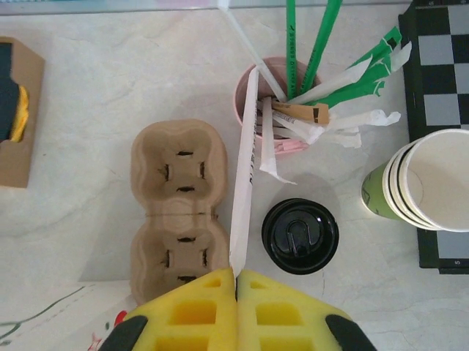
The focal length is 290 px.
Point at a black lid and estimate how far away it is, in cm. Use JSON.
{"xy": [300, 230], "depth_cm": 36.1}
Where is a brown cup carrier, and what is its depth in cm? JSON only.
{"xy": [178, 172], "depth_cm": 36.1}
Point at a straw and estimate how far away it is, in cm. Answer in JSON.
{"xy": [326, 25], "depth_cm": 25.0}
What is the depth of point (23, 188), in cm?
41.5
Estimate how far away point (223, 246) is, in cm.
30.7
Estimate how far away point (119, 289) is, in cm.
34.3
